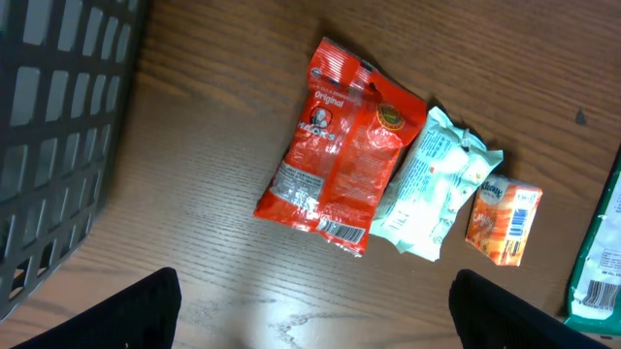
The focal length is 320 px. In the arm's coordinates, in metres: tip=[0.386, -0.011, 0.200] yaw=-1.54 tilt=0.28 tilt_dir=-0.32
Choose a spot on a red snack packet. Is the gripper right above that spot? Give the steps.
Red snack packet: at (339, 145)
Where the gripper would land: (290, 174)
Gap right in the picture: about 0.040 m
Gap up in the picture: about 0.025 m
Picture right, in the arm's axes = (cos(yaw), sin(yaw)) = (cos(-1.54), sin(-1.54)) = (0.031, -1.000)
Picture up, in the arm's axes = (-sin(yaw), cos(yaw)) = (1.000, 0.031)
Move = gap right * picture right + gap up * picture up = 0.040 * (0.031, -1.000) + 0.025 * (1.000, 0.031) = (0.026, -0.039) m
New position = tip + move = (0.386, -0.011) + (0.026, -0.039) = (0.412, -0.050) m
Distance to move = sqrt(0.026^2 + (-0.039)^2) = 0.047 m
Lined up (within 0.02 m)? 0.047 >= 0.02, so no
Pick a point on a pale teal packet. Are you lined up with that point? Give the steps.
Pale teal packet: at (434, 189)
Where the gripper would land: (290, 174)
Gap right in the picture: about 0.130 m
Gap up in the picture: about -0.015 m
Picture right, in the arm's axes = (cos(yaw), sin(yaw)) = (cos(-1.54), sin(-1.54)) = (0.031, -1.000)
Picture up, in the arm's axes = (-sin(yaw), cos(yaw)) = (1.000, 0.031)
Move = gap right * picture right + gap up * picture up = 0.130 * (0.031, -1.000) + (-0.015) * (1.000, 0.031) = (-0.011, -0.130) m
New position = tip + move = (0.386, -0.011) + (-0.011, -0.130) = (0.375, -0.141) m
Distance to move = sqrt((-0.011)^2 + (-0.130)^2) = 0.130 m
Lined up (within 0.02 m)? 0.130 >= 0.02, so no
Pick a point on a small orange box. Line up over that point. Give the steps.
Small orange box: at (503, 223)
Where the gripper would land: (290, 174)
Gap right in the picture: about 0.186 m
Gap up in the picture: about -0.042 m
Picture right, in the arm's axes = (cos(yaw), sin(yaw)) = (cos(-1.54), sin(-1.54)) = (0.031, -1.000)
Picture up, in the arm's axes = (-sin(yaw), cos(yaw)) = (1.000, 0.031)
Move = gap right * picture right + gap up * picture up = 0.186 * (0.031, -1.000) + (-0.042) * (1.000, 0.031) = (-0.036, -0.187) m
New position = tip + move = (0.386, -0.011) + (-0.036, -0.187) = (0.350, -0.198) m
Distance to move = sqrt((-0.036)^2 + (-0.187)^2) = 0.190 m
Lined up to begin with (within 0.02 m)? 0.190 >= 0.02, so no
